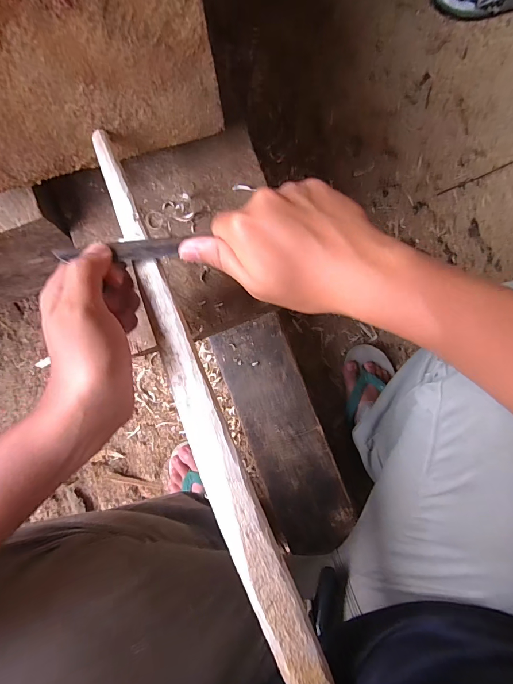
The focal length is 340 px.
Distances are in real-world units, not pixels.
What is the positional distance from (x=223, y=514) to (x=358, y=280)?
0.193m

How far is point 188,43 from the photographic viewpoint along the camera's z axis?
0.232 metres

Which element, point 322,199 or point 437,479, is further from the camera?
point 437,479

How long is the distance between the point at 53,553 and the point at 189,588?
4.39 inches

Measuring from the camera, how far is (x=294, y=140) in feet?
2.145

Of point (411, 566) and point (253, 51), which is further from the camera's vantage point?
point (253, 51)

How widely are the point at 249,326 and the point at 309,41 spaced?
605 millimetres

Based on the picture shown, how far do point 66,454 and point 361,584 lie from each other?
35.2cm

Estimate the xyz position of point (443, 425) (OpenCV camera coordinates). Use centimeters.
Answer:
(16.9, 7.5, 28.4)

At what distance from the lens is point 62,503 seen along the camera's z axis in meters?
0.655

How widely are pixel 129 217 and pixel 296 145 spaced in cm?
50.8

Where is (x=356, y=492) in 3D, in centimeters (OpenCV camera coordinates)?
(18.9, 28.0, 60.2)

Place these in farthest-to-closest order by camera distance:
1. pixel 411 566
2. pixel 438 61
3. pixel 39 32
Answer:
1. pixel 438 61
2. pixel 411 566
3. pixel 39 32

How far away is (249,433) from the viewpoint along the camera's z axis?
21.19 inches

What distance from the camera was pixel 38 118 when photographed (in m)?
0.252

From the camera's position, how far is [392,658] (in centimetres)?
25.7

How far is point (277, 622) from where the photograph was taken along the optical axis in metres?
0.243

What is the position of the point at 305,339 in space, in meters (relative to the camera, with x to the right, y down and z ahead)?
(0.100, -0.003, 0.642)

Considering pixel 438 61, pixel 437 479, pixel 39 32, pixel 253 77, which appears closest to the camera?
pixel 39 32

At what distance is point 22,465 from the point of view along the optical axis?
213 mm

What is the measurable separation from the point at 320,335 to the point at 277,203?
0.443 meters

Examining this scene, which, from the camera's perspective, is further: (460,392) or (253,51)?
(253,51)

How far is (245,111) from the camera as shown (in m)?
0.633
